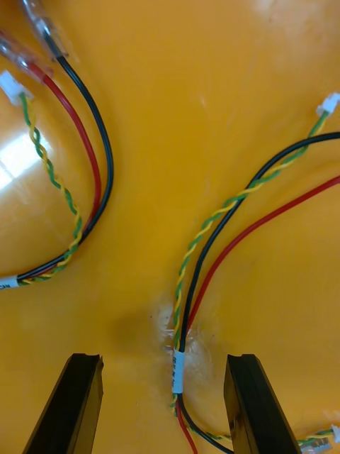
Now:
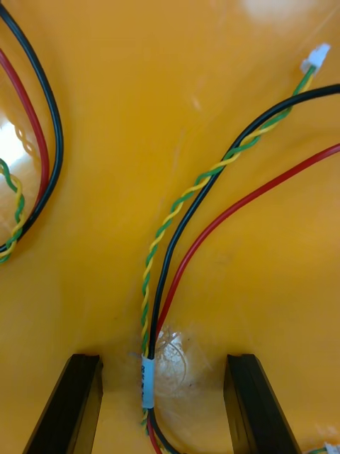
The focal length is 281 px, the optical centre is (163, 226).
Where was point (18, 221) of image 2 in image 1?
[75, 238]
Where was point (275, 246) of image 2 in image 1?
[291, 258]
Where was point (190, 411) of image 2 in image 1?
[213, 396]
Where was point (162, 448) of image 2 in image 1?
[188, 428]
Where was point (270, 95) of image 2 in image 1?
[289, 133]
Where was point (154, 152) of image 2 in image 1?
[188, 180]
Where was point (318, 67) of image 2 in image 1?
[330, 112]
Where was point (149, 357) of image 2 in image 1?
[180, 350]
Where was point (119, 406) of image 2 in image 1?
[151, 390]
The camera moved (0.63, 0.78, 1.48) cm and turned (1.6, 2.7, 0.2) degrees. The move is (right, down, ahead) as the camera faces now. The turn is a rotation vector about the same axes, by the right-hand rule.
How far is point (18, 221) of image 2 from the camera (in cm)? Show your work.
Match in image 1: (75, 238)
Lens distortion: small
With the camera's turn undone = (75, 238) rotated by (-1.6, -2.7, -0.2) degrees = (60, 246)
Disparity in x = 60 - 18 = 42 px
Pixels from centre = 60 - 163 = -103 px
Depth = (focal length * move right - pixels from centre * move ahead) / disparity = (281 * 0.63 - (-103) * 1.48) / 42 = (177.03 - (-152.44)) / 42 = 329.47 / 42 = 7.8 cm
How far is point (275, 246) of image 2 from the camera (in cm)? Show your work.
Match in image 1: (291, 258)
Lens distortion: small
With the camera's turn undone = (291, 258) rotated by (-1.6, -2.7, -0.2) degrees = (276, 265)
Disparity in y = 265 - 246 = 19 px
Pixels from centre = 265 - 226 = 39 px
Depth = (focal length * move down - pixels from centre * move ahead) / disparity = (281 * 0.78 - 39 * 1.48) / 19 = (219.18 - 57.72) / 19 = 161.46 / 19 = 8.5 cm
